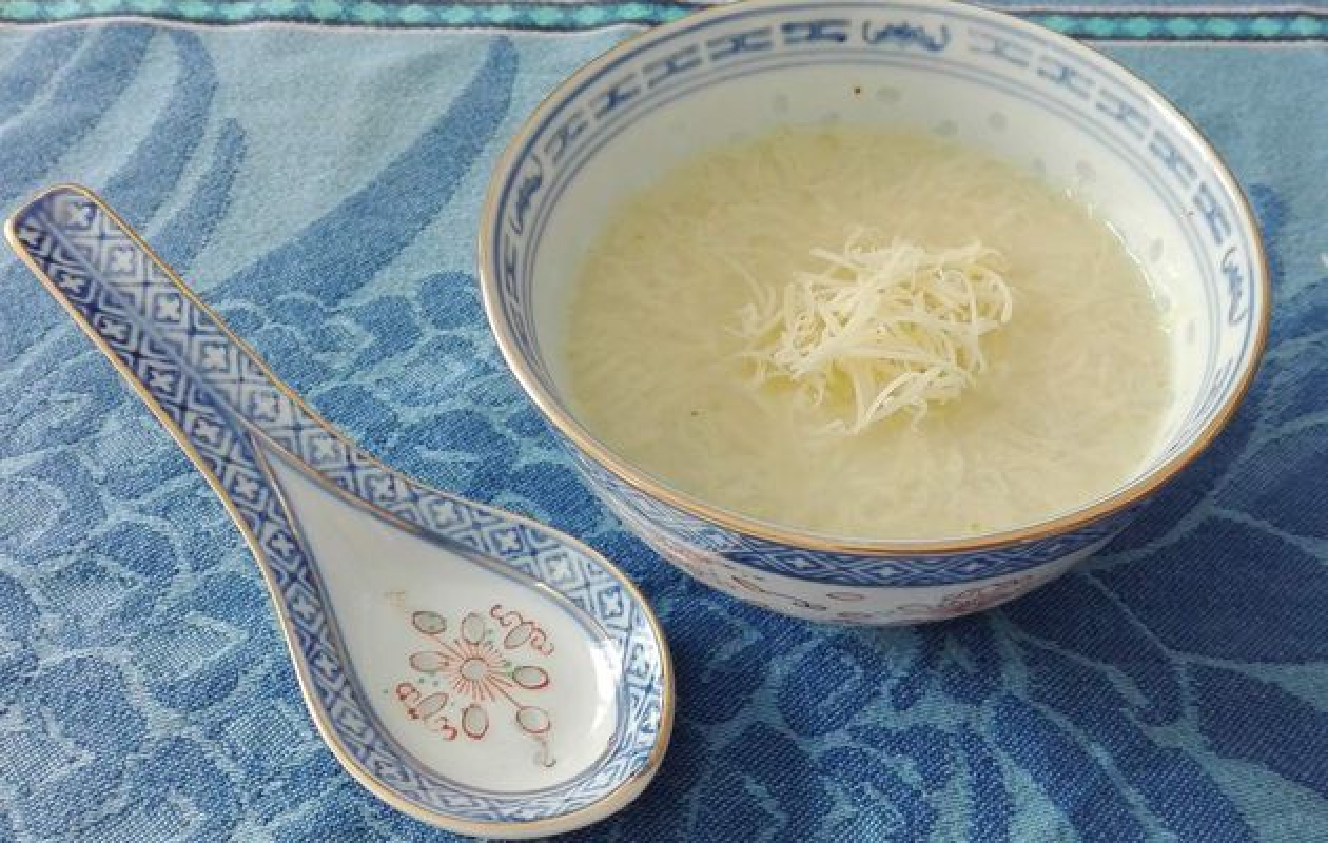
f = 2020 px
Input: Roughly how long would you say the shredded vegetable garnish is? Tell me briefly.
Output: In real life, the shredded vegetable garnish is about 41mm long.
